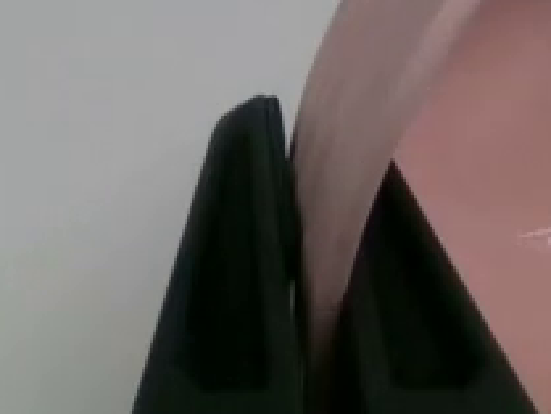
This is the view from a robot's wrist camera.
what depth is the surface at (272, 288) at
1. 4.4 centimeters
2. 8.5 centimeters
2
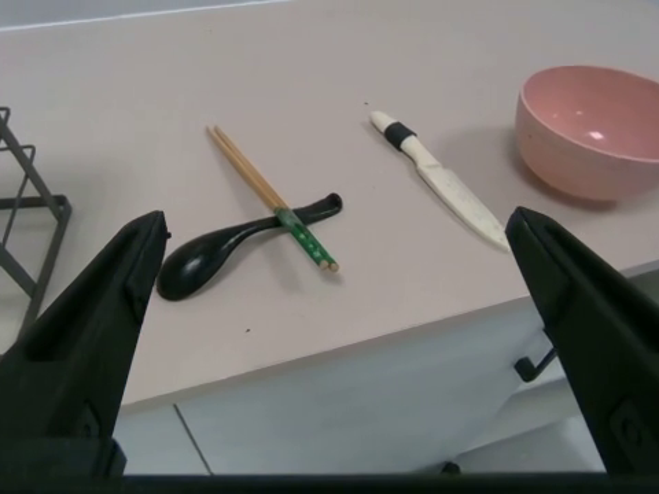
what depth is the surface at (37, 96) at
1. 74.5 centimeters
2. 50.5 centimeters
2
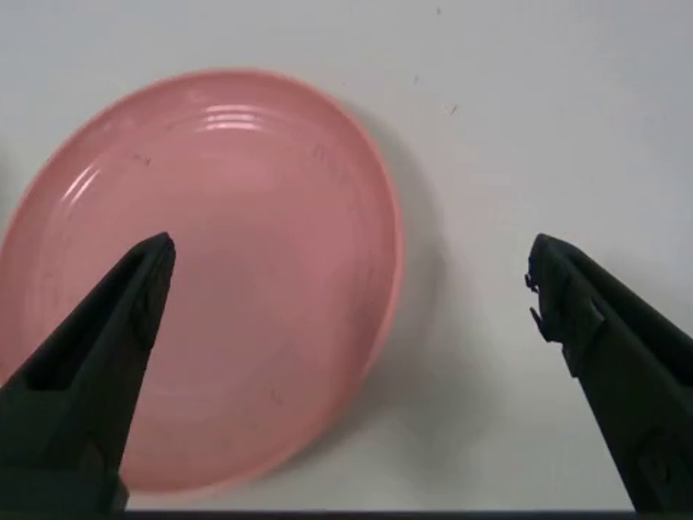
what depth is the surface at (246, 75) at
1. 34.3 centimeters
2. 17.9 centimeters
2
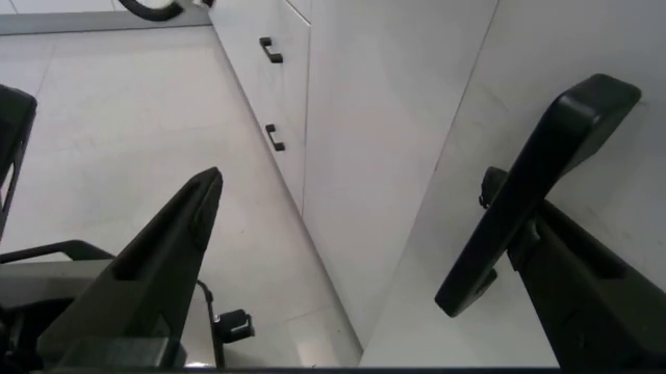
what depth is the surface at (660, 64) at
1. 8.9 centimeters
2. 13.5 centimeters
2
